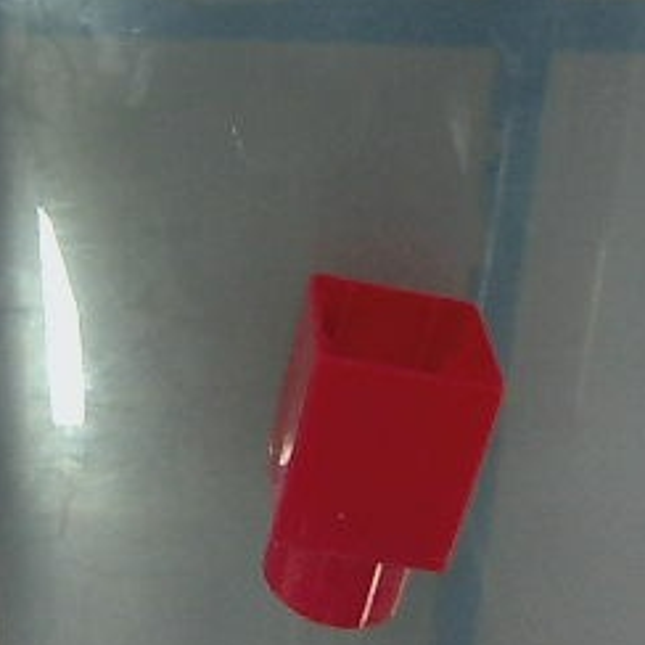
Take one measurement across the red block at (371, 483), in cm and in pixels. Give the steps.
True size ≈ 6.0 cm
Opposite edges: (336, 628), (418, 292)
Apparent size = √((418 − 336)² + (628 − 292)²) = 346 px
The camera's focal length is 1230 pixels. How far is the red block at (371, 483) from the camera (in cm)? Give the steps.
Depth = focal length × true size / apparent size = 1230 × 6.0 / 346 = 21.3 cm
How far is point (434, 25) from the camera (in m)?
0.211
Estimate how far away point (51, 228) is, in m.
0.223
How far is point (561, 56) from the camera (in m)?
0.213
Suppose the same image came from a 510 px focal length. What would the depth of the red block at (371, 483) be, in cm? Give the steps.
Depth = focal length × true size / apparent size = 510 × 6.0 / 346 = 8.8 cm
